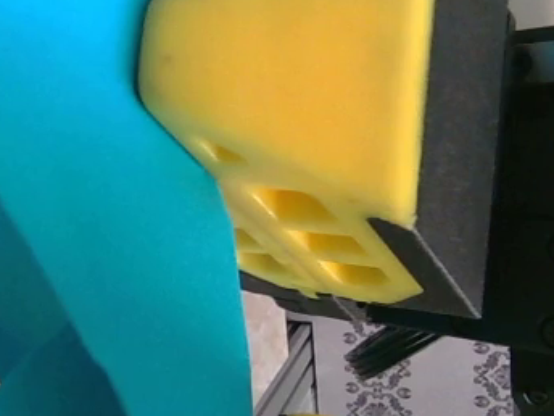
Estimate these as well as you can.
Q: Give me the range from the camera to the paper at [73, 141]. Answer in inches.
A: 2.6
Q: depth of the spot at pixel [467, 241]
Answer in inches.
A: 4.0
Q: Distance from camera to the spot at pixel [524, 239] minus distance to the spot at pixel [301, 86]: what is it? Answer in inches.
A: 1.8
Q: At what distance from the camera does the spot at pixel [97, 345] appear? Answer in inches.
A: 2.5
Q: The spot at pixel [92, 86] and the spot at pixel [545, 142]: which one is nearer to the camera?
A: spot at pixel [92, 86]
Q: At what distance from the camera does the spot at pixel [553, 97] appear? Answer in inches.
A: 5.4
Q: Now find how far the spot at pixel [301, 86] is from the paper at [73, 141]. Answer in inches.
A: 1.2
